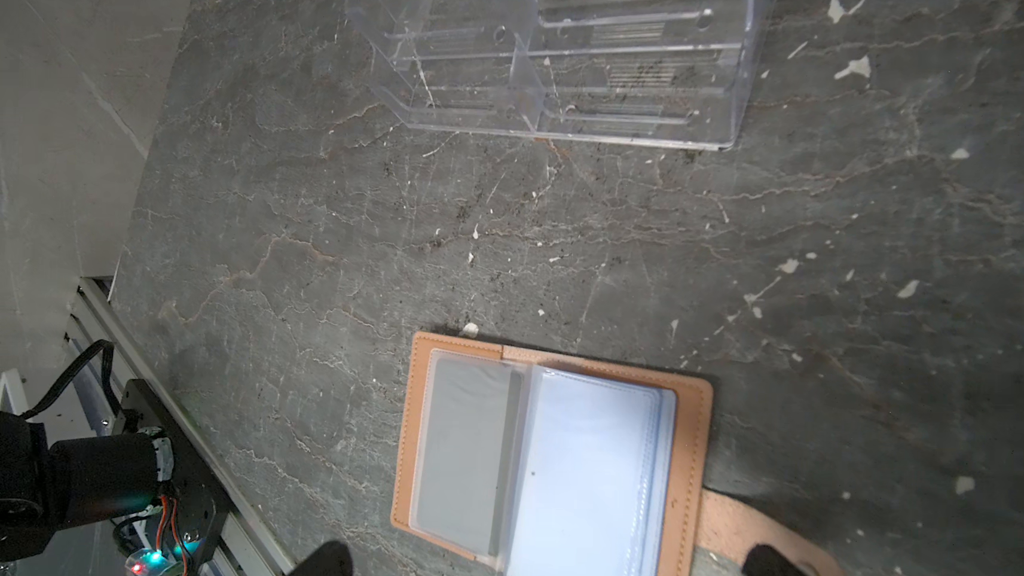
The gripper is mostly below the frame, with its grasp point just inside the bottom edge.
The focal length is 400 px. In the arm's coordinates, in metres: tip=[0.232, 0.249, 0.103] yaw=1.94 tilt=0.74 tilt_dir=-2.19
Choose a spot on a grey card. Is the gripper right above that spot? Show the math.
Grey card: pixel (476, 387)
Where the gripper would land: (635, 483)
Error right in the image ≈ -0.082 m
Error up in the image ≈ 0.038 m
Image right, in the arm's axes = (cos(yaw), sin(yaw)) = (cos(1.94), sin(1.94)) = (-0.361, 0.933)
Image up, in the arm's axes = (-sin(yaw), cos(yaw)) = (-0.933, -0.361)
Move = error right × image right + error up × image up = -0.082 × (-0.361, 0.933) + 0.038 × (-0.933, -0.361) = (-0.006, -0.090) m
New position = tip + move = (0.232, 0.249) + (-0.006, -0.090) = (0.226, 0.159) m
Distance to move = √((-0.006)² + (-0.090)²) = 0.090 m
Lined up (within 0.02 m)? 0.090 ≥ 0.02, so no
